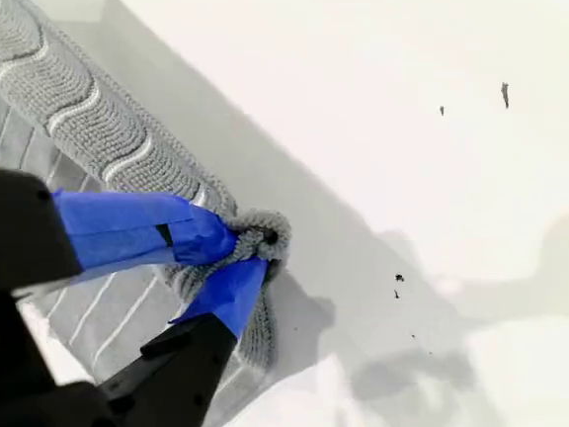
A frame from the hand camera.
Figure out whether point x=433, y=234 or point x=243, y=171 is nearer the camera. point x=433, y=234
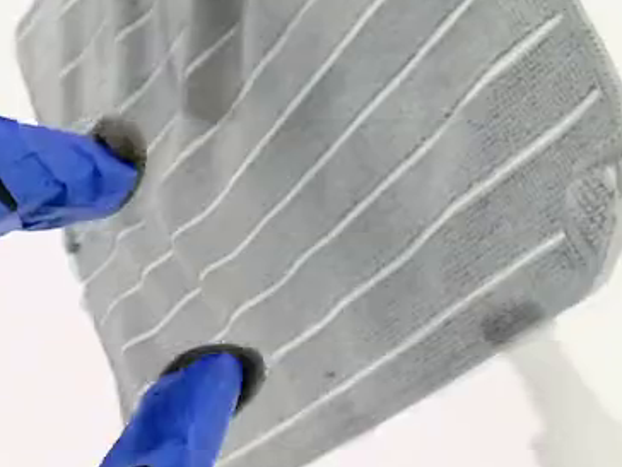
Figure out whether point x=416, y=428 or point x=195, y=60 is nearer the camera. point x=416, y=428
